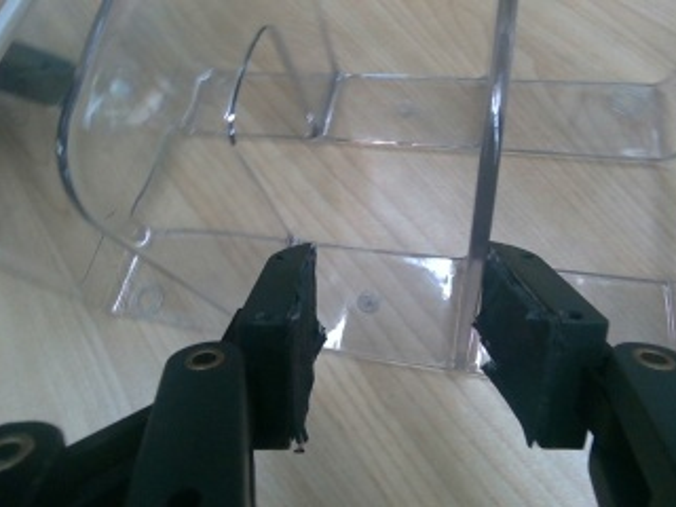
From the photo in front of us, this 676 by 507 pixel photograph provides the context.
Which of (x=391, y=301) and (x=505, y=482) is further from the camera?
(x=391, y=301)

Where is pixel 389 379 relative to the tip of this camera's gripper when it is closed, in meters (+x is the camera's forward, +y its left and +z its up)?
(0.066, -0.006, -0.042)

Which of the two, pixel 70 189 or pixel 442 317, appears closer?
pixel 442 317

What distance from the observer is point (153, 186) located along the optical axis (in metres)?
0.240

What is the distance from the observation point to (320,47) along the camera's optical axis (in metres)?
0.255

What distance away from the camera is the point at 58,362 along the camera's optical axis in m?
0.212

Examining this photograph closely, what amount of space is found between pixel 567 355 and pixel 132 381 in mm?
184

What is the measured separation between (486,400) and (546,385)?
0.102 metres

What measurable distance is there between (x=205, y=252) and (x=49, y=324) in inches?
3.17

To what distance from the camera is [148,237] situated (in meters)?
0.228

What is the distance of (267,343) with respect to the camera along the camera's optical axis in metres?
0.073

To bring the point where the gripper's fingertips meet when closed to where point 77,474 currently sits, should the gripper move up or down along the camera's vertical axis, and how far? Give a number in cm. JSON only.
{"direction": "down", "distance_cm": 2.0}

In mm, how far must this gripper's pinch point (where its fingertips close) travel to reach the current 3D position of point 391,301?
80

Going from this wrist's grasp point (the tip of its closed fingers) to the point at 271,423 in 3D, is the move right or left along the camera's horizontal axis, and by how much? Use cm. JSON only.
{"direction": "left", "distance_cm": 2.5}

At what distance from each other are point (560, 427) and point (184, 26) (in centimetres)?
30.0

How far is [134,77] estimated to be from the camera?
27.6 centimetres

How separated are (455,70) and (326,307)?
137 mm

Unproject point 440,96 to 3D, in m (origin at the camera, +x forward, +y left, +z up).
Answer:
(0.225, -0.051, 0.078)

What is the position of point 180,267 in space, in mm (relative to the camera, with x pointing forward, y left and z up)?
(218, 73, -6)

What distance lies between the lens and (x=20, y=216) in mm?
251

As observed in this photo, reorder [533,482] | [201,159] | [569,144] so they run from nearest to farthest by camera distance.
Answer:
[533,482] < [569,144] < [201,159]

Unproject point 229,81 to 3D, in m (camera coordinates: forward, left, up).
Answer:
(0.259, 0.060, 0.096)

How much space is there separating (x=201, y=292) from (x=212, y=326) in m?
0.017

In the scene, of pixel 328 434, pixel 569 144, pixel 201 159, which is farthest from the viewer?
pixel 201 159

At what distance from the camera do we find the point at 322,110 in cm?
23.7

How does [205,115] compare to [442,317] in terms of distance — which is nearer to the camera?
[442,317]

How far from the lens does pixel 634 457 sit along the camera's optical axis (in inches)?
2.30
